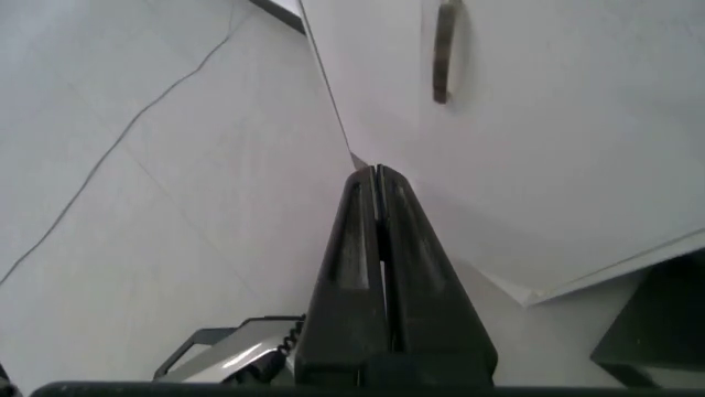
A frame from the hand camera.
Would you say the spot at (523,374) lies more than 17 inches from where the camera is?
yes
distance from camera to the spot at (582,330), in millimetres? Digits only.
695
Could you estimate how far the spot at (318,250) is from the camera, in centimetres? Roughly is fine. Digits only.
88
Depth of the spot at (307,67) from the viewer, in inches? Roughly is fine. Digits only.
42
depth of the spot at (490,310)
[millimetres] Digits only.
738
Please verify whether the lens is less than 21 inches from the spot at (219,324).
no
